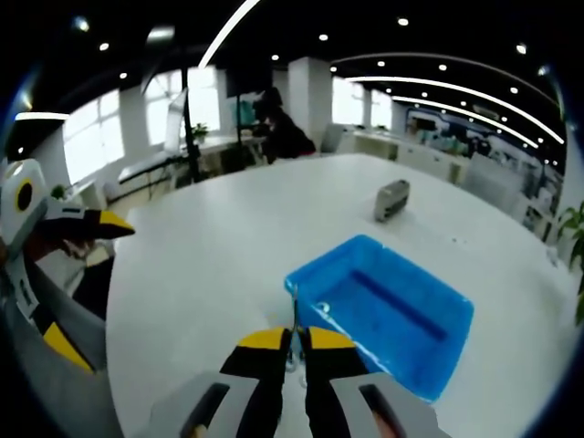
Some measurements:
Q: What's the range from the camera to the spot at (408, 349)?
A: The spot at (408, 349) is at a depth of 0.147 metres.
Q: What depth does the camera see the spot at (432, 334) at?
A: From the lens, the spot at (432, 334) is about 0.156 metres away.
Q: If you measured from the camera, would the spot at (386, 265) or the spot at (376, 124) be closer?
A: Between the spot at (386, 265) and the spot at (376, 124), the one closer to the camera is the spot at (386, 265).
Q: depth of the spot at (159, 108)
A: The distance from the camera to the spot at (159, 108) is 2.487 metres.
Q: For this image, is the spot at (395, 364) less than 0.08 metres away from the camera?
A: Nope
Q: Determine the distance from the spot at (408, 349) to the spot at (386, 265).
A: The direct distance between the spot at (408, 349) and the spot at (386, 265) works out to 0.104 metres.
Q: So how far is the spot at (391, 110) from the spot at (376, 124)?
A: The spot at (391, 110) and the spot at (376, 124) sit about 0.783 metres from each other.
